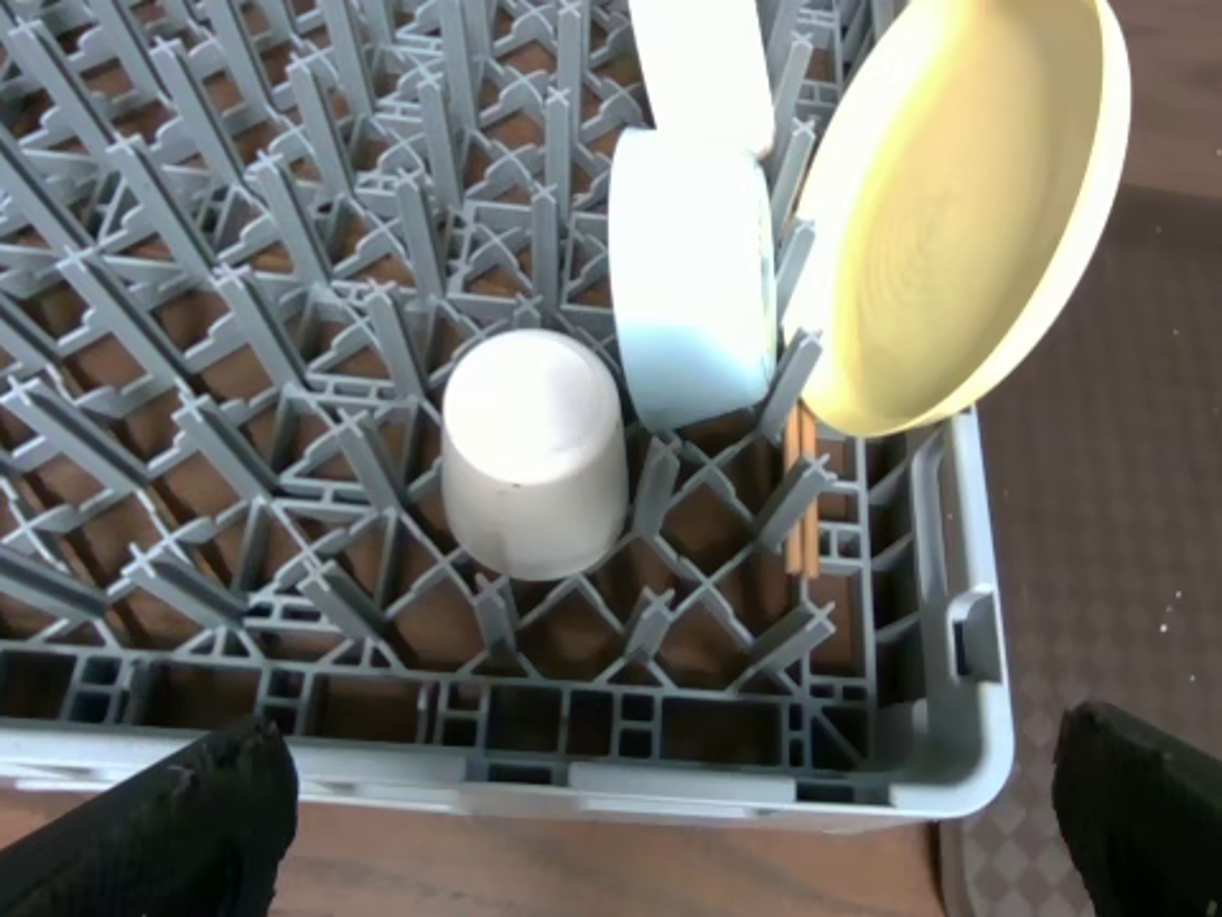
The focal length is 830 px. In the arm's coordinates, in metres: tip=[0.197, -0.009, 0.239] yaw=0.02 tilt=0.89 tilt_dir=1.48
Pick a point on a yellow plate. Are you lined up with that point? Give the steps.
Yellow plate: pixel (968, 164)
Spot straight below the gripper: (583, 803)
Offset right in the picture ≈ 0.135 m
Offset up in the picture ≈ 0.226 m
Picture right, in the arm's axes = (cos(yaw), sin(yaw)) = (cos(0.02), sin(0.02)) = (1.000, 0.020)
Picture up, in the arm's axes = (-sin(yaw), cos(yaw)) = (-0.020, 1.000)
Move = offset right * picture right + offset up * picture up = 0.135 * (1.000, 0.020) + 0.226 * (-0.020, 1.000) = (0.130, 0.229) m
Target = tip + move = (0.197, -0.009) + (0.130, 0.229) = (0.327, 0.220) m
Length of the move = sqrt(0.130^2 + 0.229^2) = 0.263 m
Lined up (within 0.02 m)? 0.263 >= 0.02, so no
